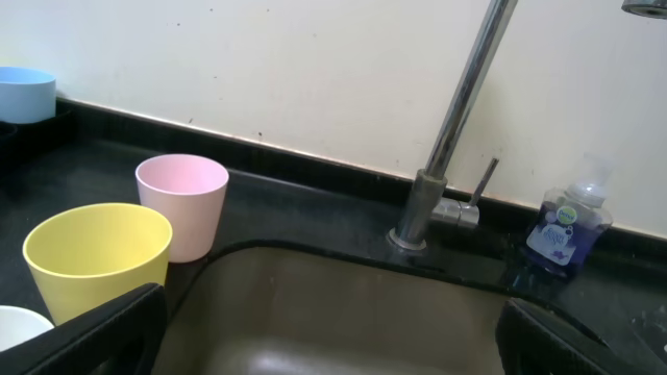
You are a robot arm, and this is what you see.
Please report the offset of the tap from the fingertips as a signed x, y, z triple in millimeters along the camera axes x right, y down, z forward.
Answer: (139, -113, 281)
